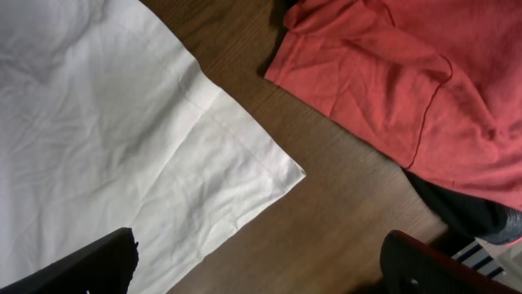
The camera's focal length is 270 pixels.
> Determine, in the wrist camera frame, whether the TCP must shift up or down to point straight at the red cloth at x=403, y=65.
Up.
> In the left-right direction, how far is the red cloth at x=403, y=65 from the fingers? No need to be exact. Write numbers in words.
Right: one hundred thirteen millimetres.
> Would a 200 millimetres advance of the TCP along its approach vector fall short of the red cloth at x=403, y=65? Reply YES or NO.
NO.
